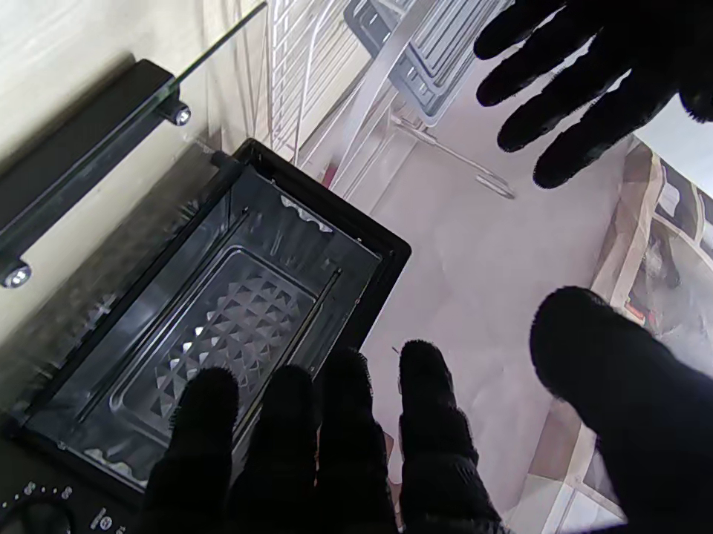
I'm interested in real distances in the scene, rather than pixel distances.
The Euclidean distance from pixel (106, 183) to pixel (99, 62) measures 3.1 in.
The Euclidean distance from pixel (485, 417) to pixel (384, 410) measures 6.8 in.
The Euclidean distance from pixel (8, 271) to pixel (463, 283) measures 25.4 in.
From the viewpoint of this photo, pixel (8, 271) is 6.3 in away.
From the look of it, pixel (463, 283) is 28.3 in from the camera.
